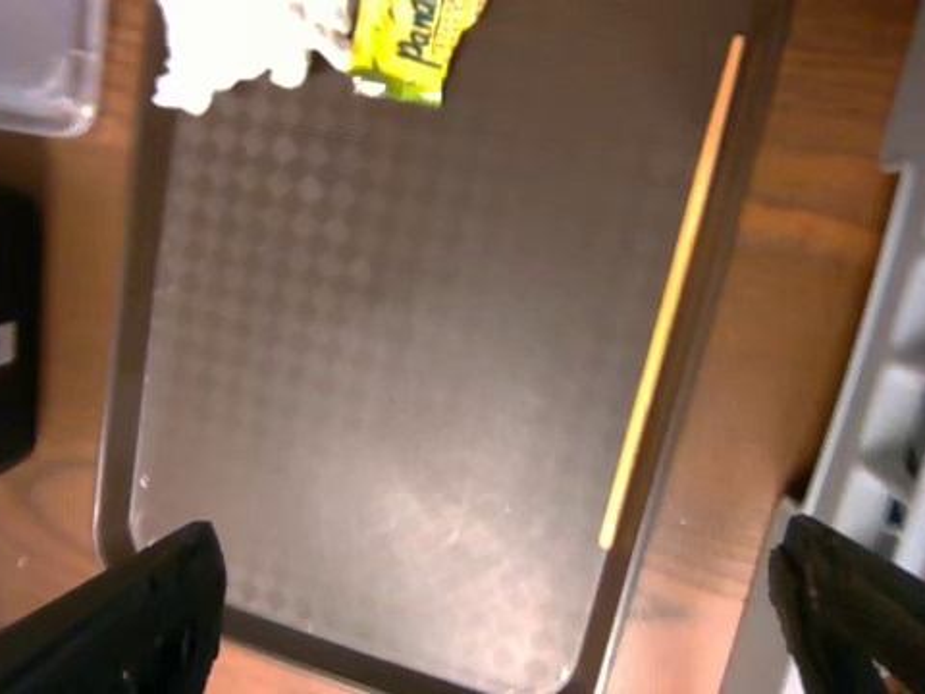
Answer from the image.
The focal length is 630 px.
Q1. Which direction, right or left from the camera's perspective, does the white tissue travel if someone pushes it directly toward the yellow-green snack wrapper?
A1. Right

Q2. If I add a logo on one half, which half makes it overlap the white tissue, left or right?
A2. Left

Q3. Taking rightward in the camera view as positive, is the sideways position of the yellow-green snack wrapper minus that of the gripper negative or positive?
A3. Negative

